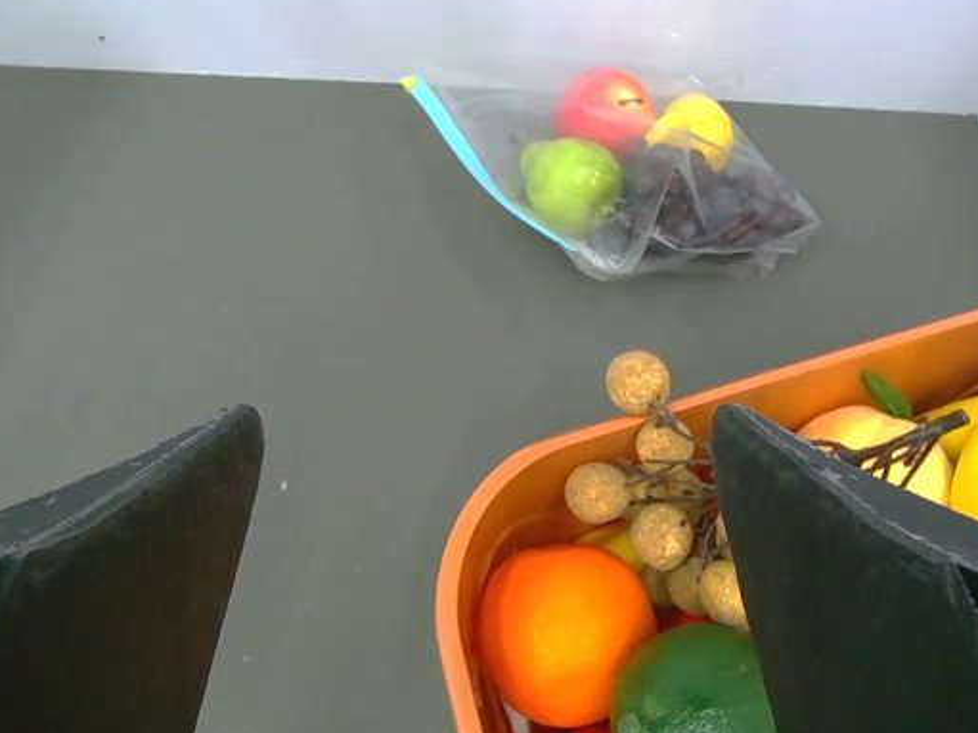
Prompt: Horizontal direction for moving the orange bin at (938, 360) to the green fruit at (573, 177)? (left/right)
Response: left

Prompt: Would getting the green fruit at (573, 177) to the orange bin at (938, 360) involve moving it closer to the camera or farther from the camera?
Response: closer

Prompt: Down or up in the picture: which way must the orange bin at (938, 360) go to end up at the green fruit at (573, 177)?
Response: up

